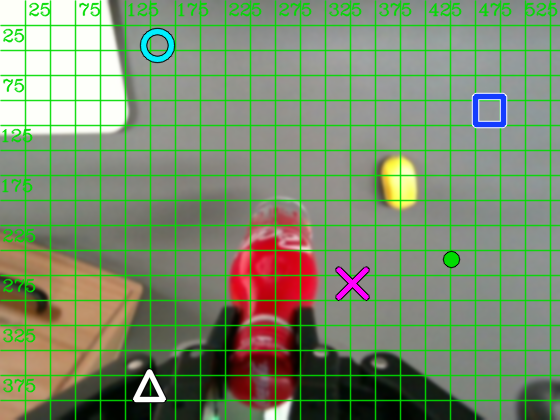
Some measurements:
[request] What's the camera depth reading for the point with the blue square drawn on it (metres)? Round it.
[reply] Maybe 0.50 m.
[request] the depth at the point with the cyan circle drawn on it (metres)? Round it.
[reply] 0.46 m, roughly.
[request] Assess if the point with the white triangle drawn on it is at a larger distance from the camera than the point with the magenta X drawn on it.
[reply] no
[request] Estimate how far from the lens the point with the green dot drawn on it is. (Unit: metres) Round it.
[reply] About 0.59 m.
